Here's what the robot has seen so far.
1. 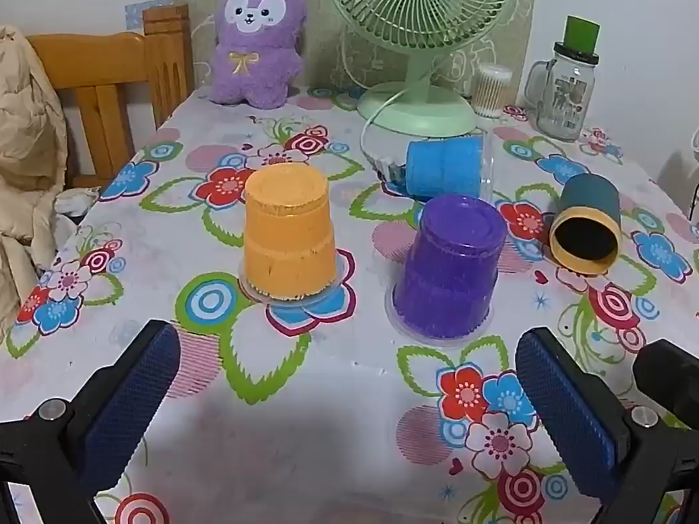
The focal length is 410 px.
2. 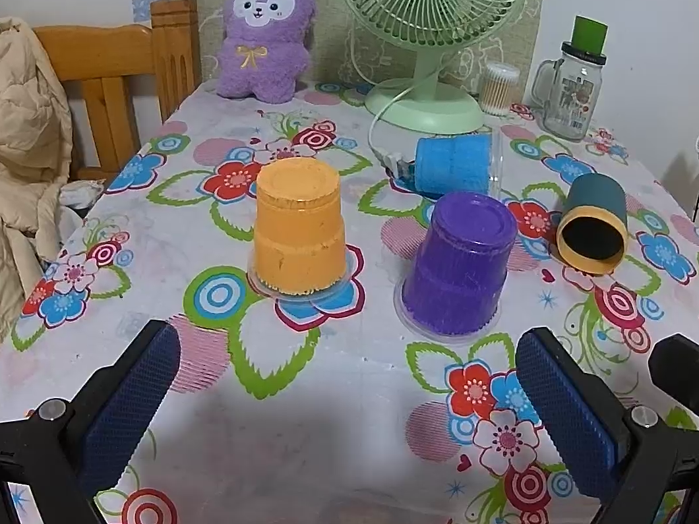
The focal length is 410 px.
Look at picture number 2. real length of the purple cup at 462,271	9.5 centimeters
